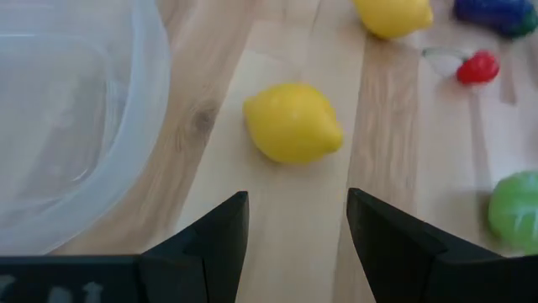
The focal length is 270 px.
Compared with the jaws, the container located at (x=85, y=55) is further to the left in the image.
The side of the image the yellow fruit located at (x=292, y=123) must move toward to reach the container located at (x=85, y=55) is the left.
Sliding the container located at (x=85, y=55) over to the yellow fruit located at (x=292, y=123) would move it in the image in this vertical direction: down.
